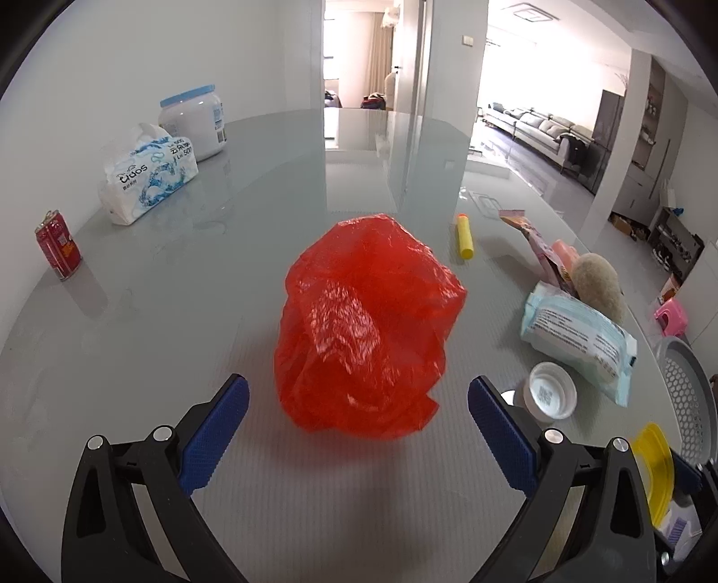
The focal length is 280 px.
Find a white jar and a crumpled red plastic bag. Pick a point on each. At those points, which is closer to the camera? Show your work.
White jar: pixel (193, 121), depth ≈ 37.5 cm
Crumpled red plastic bag: pixel (368, 323), depth ≈ 10.2 cm
Comparison: 10.2 < 37.5
Closer to the camera: crumpled red plastic bag
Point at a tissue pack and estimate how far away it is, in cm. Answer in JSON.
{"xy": [148, 180], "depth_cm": 28.5}
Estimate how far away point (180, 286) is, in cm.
20.7
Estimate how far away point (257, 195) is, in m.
0.319
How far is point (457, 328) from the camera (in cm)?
18.7
